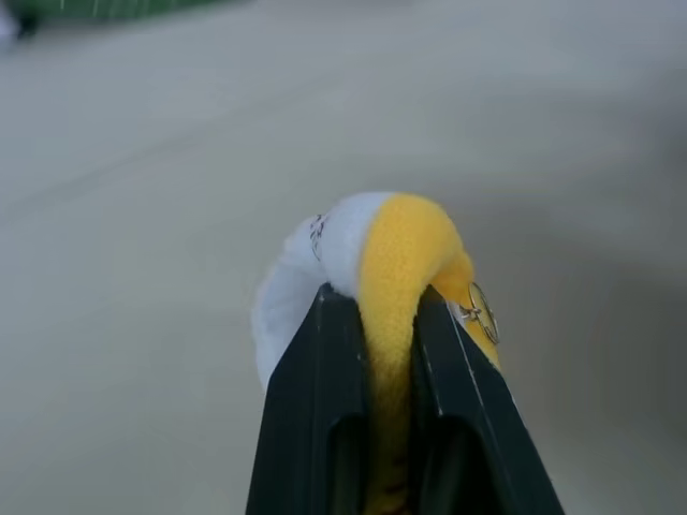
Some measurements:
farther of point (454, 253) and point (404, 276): Point (454, 253).
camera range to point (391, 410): 6 cm.
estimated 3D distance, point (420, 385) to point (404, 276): 2 cm.
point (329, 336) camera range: 6 cm.
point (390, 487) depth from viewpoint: 6 cm.
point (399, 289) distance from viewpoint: 7 cm.
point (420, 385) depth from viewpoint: 6 cm.
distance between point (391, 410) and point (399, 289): 2 cm.
